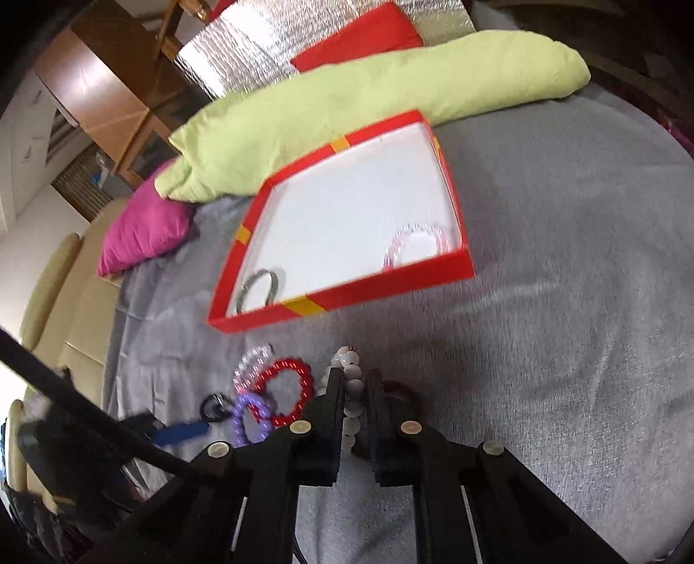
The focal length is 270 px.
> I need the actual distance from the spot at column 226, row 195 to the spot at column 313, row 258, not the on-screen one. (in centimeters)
Approximately 39.9cm
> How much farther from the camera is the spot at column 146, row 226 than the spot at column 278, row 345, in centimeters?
Approximately 29.7cm
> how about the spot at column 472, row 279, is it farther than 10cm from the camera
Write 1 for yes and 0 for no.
1
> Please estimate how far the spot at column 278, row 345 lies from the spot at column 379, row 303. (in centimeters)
Approximately 9.7cm
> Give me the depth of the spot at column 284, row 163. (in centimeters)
Approximately 39.1cm
